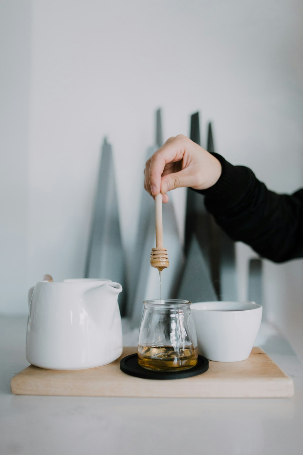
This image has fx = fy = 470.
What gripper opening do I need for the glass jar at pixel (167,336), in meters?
0.070 meters
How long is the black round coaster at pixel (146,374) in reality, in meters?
0.106 meters
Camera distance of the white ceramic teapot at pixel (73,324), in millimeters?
577 millimeters
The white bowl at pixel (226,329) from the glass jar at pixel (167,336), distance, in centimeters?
8.2 centimeters
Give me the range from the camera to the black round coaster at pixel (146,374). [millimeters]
562 millimeters
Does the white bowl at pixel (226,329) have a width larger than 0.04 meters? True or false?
true
